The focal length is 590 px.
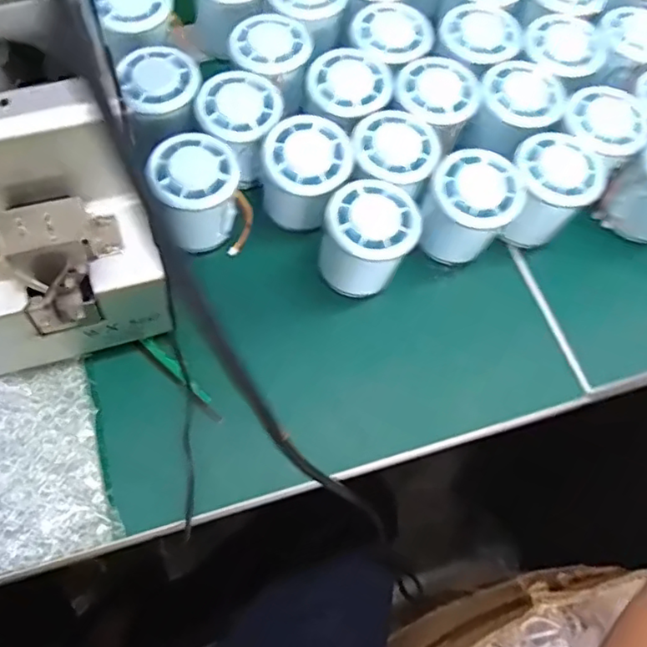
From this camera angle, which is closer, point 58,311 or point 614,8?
point 58,311

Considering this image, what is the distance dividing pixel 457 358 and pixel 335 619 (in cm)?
28.3

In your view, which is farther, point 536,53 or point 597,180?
point 536,53

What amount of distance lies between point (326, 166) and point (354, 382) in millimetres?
155

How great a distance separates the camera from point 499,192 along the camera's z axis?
401 mm

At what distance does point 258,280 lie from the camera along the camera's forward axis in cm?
42.7

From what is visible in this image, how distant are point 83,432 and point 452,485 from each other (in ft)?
2.690

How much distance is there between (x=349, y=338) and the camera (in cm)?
44.0

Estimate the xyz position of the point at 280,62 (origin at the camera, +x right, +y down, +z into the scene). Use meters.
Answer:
(-0.032, -0.179, 0.424)

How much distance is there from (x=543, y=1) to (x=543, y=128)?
0.120 m

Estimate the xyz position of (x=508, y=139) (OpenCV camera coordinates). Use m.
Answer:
(0.122, -0.122, 0.428)

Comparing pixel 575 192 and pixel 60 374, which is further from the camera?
pixel 575 192

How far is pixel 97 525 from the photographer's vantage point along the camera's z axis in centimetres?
32.8

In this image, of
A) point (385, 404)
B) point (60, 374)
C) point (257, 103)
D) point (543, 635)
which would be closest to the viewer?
point (60, 374)

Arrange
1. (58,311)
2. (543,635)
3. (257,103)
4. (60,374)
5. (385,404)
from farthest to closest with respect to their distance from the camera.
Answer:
(543,635), (385,404), (257,103), (60,374), (58,311)

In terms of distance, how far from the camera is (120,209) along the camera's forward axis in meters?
0.328

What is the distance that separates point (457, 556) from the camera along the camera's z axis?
1.028 meters

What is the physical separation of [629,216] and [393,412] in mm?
219

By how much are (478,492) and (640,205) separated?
0.675 metres

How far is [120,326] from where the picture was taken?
13.80 inches

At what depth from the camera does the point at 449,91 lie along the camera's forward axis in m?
0.434

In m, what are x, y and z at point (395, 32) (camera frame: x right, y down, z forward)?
(0.049, -0.208, 0.452)

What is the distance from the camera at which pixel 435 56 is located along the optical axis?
0.447 metres
